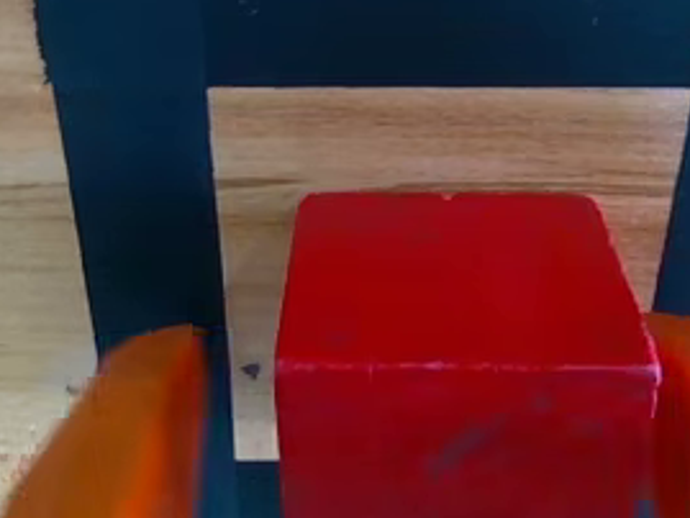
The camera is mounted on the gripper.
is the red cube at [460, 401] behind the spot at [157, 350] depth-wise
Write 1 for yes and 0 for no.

0

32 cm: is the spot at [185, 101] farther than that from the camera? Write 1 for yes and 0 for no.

0

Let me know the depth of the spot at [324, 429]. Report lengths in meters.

It's roughly 0.106 m from the lens.

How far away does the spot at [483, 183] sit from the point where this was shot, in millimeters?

136 mm.

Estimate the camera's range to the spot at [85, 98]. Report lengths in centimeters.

Close to 13.2 cm.

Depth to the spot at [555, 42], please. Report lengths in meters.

It's roughly 0.127 m from the lens.

